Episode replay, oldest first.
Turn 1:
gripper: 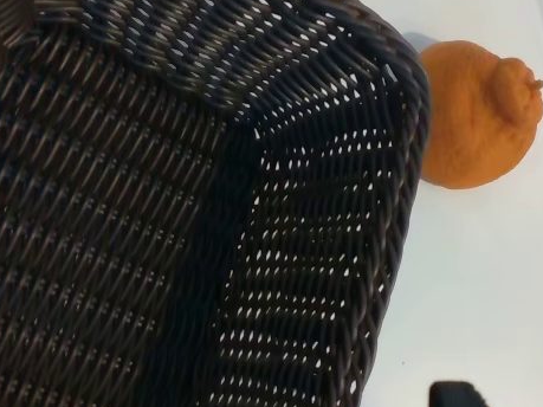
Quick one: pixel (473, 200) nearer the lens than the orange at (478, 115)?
no
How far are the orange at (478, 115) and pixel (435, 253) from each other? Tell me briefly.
Somewhere around 10.0 cm.
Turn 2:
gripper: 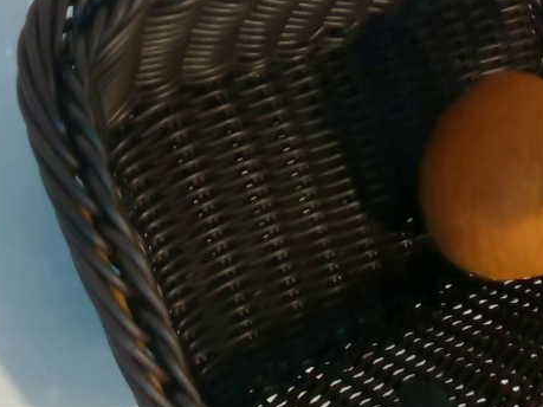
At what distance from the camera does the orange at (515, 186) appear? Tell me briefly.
Close to 16.4 cm.
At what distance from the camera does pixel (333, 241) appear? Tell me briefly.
The camera is 19.6 cm from pixel (333, 241).
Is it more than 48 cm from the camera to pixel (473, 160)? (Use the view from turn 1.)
no
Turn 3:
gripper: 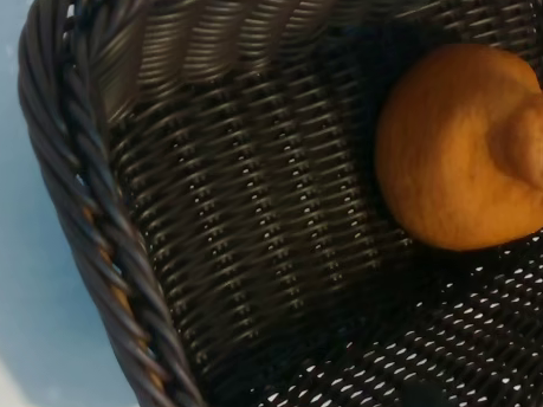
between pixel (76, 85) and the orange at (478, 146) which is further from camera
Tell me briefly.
The orange at (478, 146), I'd say.
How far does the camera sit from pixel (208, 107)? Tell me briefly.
Pixel (208, 107) sits about 17.6 cm away.
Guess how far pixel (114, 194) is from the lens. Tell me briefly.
That's 11.8 cm.
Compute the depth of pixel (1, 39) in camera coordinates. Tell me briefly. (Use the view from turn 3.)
Looks like 16.2 cm.
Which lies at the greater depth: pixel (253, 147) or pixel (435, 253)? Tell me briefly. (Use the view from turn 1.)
Looks like pixel (435, 253).
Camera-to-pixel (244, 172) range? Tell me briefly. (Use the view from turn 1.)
Somewhere near 35.0 cm.
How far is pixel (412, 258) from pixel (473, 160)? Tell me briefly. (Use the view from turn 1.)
Approximately 7.5 cm.
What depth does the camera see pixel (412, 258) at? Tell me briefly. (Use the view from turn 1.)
I'd estimate 39.9 cm.
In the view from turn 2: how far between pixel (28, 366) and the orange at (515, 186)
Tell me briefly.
Estimated: 14.3 cm.
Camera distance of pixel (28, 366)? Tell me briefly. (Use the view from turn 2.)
Looks like 17.4 cm.
